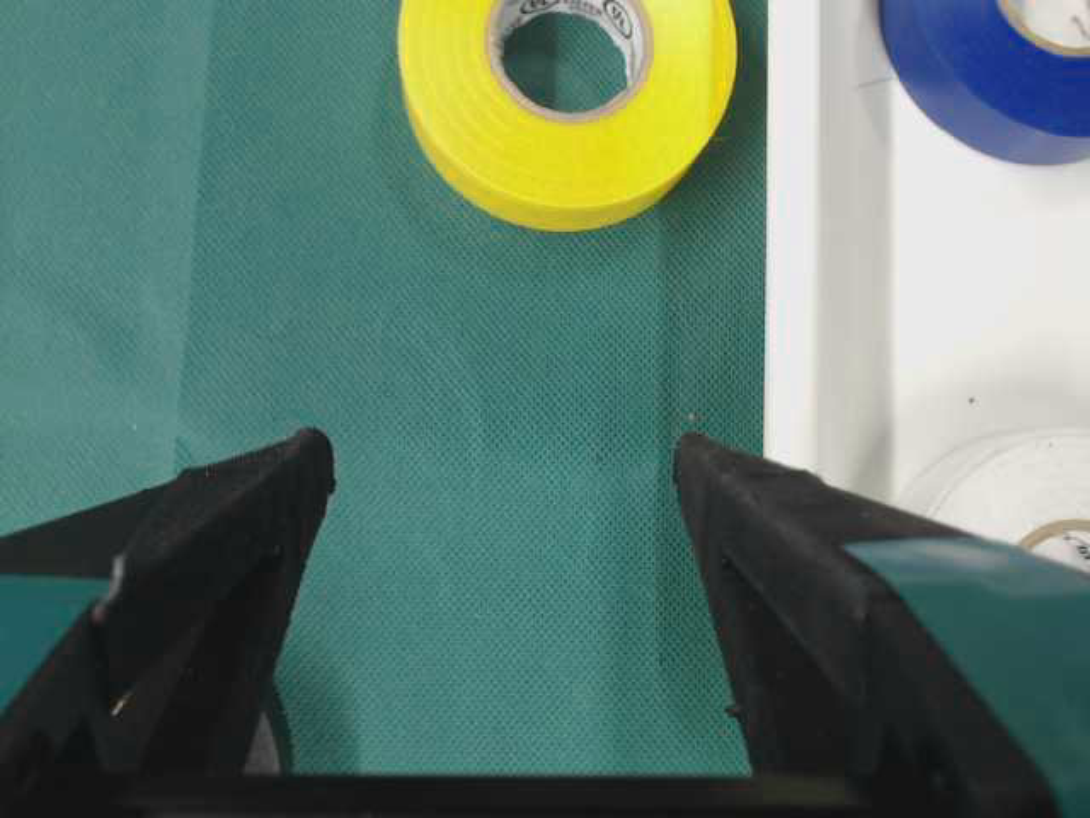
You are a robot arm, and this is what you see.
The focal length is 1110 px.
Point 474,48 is 2.0 cm above the work surface.
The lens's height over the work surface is 25.0 cm.
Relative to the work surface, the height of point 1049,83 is 2.2 cm.
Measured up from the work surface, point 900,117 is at 0.0 cm.
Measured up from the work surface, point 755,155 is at 0.0 cm.
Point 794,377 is 4.4 cm above the work surface.
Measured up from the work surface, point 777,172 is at 4.2 cm.
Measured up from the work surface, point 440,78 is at 2.0 cm.
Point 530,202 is 1.9 cm above the work surface.
